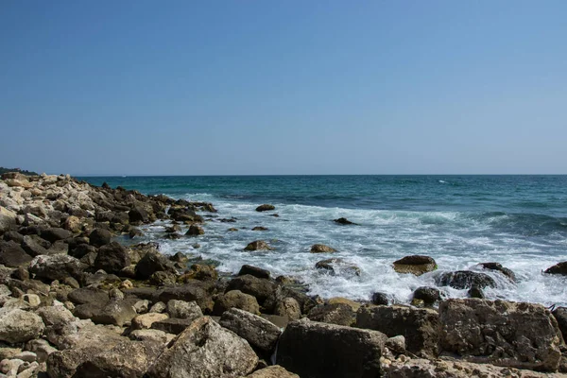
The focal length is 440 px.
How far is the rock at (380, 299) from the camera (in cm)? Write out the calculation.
Edge pixels: (371, 300), (389, 300)
True span ≈ 33.0 cm
Span in the image = 389 - 371 = 18 px
Depth = focal length × true span / span in the image = 440 × 33.0 / 18 = 806.7 cm
